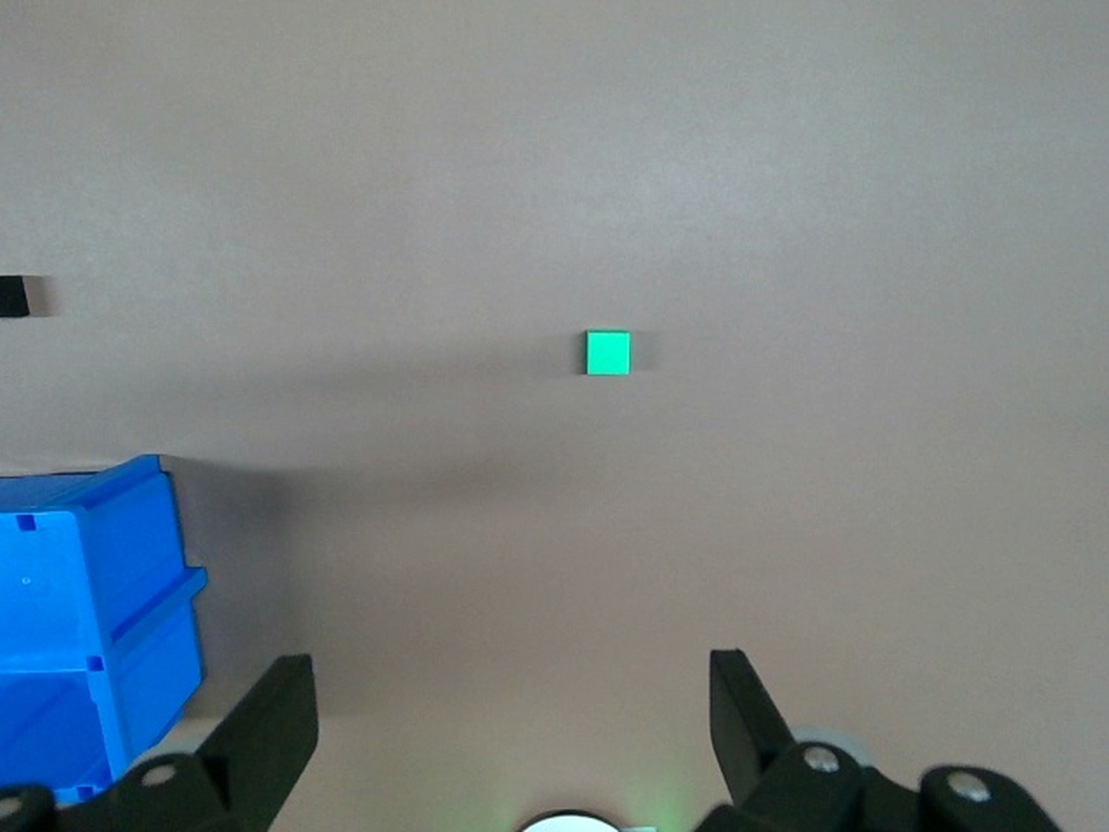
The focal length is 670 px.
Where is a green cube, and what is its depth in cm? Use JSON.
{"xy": [607, 345], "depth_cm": 55.9}
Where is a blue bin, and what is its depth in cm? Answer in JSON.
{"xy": [101, 671], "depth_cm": 51.4}
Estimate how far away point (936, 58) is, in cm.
53.3
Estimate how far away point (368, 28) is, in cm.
53.8
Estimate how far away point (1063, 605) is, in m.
0.64
